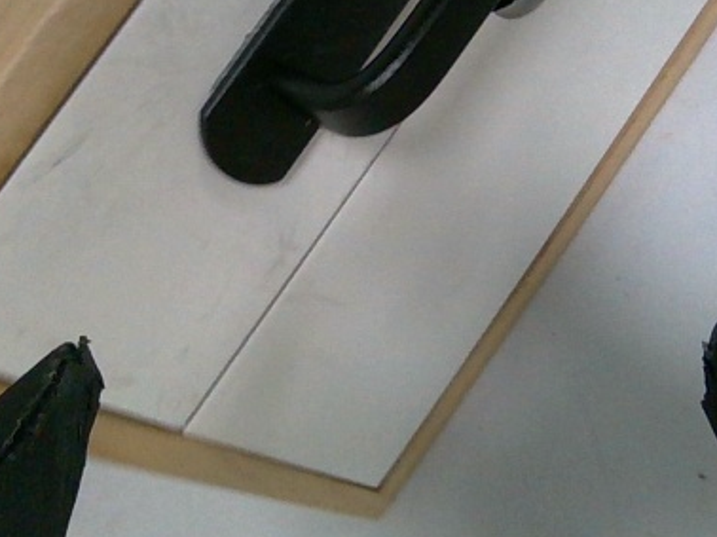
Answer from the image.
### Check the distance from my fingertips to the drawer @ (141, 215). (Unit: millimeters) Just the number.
71

